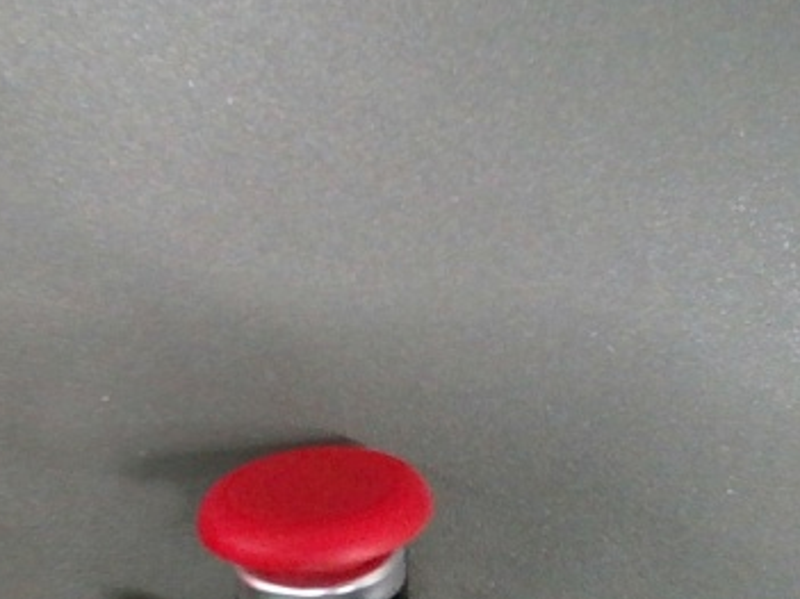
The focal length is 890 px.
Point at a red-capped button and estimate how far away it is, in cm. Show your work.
Position in the image: (306, 518)
Opposite edges: (199, 517), (429, 517)
Size in the image = 429 - 199 = 230 px
Real size ≈ 3.7 cm
Depth = focal length × real size / size in the image = 890 × 3.7 / 230 = 14.3 cm
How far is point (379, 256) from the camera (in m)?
0.155
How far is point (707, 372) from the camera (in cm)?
16.1
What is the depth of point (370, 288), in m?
0.156
